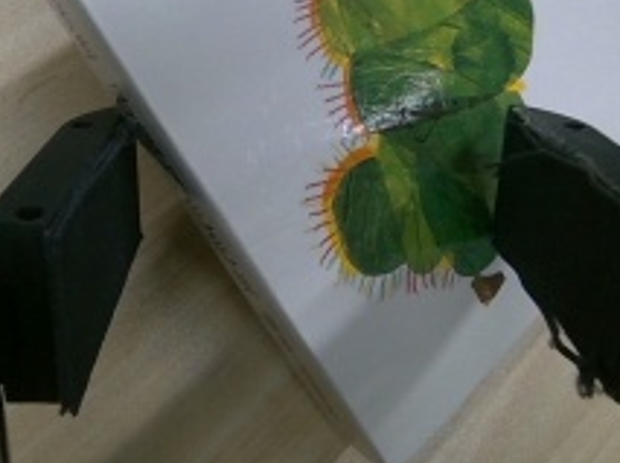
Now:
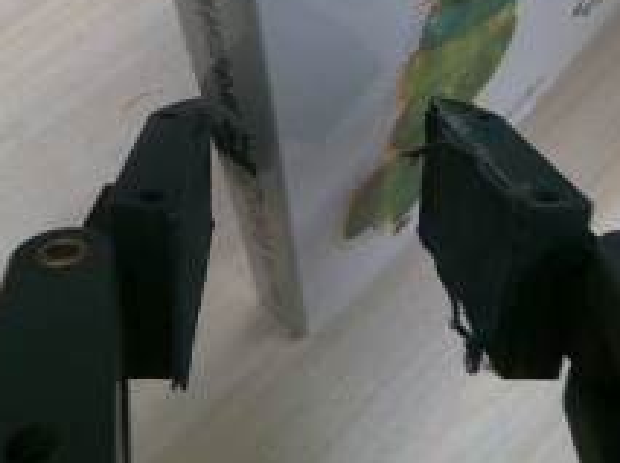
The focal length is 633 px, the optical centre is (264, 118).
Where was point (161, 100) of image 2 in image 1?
[71, 92]
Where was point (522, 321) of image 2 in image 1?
on the gripper
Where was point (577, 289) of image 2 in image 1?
on the gripper
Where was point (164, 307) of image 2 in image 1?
on the gripper
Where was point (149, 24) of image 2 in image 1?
out of view
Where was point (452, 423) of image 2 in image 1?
out of view
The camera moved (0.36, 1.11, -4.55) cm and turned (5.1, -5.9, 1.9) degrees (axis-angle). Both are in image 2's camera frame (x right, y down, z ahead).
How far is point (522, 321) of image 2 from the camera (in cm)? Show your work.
Match in image 1: it moves with the camera, so can't triangulate
Depth by eye ≈ 7.6 cm
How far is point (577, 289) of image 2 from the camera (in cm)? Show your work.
Match in image 1: it moves with the camera, so can't triangulate
Depth by eye ≈ 7.3 cm
